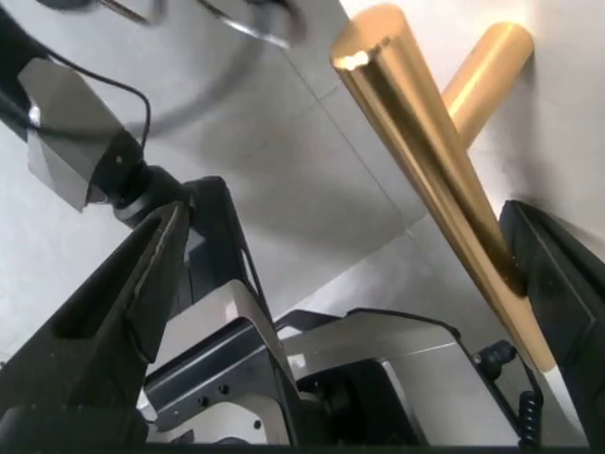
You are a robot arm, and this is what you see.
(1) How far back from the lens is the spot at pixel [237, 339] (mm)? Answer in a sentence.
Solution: It's about 379 mm away.
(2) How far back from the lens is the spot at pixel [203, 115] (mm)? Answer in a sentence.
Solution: It's about 637 mm away.
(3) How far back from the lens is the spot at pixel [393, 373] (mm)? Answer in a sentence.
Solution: It's about 510 mm away.
